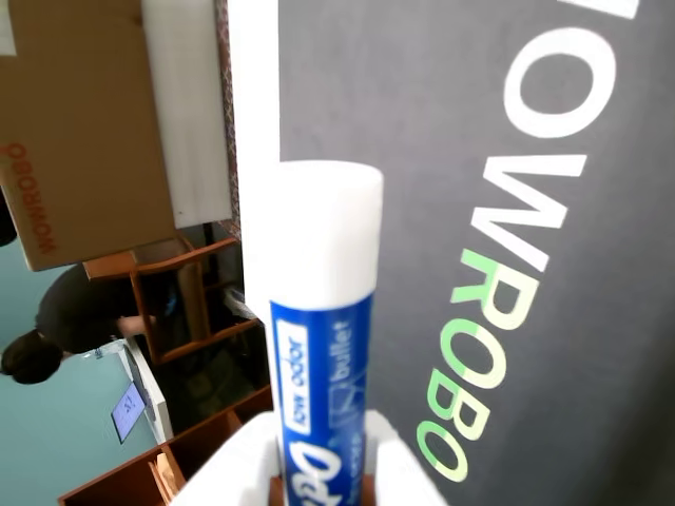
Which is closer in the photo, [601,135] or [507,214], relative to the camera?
[601,135]

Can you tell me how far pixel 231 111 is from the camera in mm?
633

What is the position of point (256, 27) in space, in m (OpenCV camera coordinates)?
(-0.060, -0.176, 0.281)

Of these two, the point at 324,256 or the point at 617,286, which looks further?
the point at 617,286

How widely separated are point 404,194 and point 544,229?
0.08m

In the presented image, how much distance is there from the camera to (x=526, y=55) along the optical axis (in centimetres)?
14.5

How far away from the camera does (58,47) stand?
0.46m

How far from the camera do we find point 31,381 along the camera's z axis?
5.110ft

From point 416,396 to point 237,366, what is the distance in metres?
2.05

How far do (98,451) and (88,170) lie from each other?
1834mm

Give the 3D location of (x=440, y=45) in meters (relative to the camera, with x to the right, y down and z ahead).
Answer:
(0.049, -0.099, 0.172)

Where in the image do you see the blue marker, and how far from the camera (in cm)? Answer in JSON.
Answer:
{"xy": [322, 348], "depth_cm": 6.8}

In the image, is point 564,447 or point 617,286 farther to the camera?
point 564,447

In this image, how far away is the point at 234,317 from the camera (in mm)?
1881

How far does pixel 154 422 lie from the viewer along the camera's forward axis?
1638mm

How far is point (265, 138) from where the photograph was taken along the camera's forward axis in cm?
31.2

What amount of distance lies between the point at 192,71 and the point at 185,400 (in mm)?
1815

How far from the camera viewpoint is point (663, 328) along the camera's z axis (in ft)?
0.43
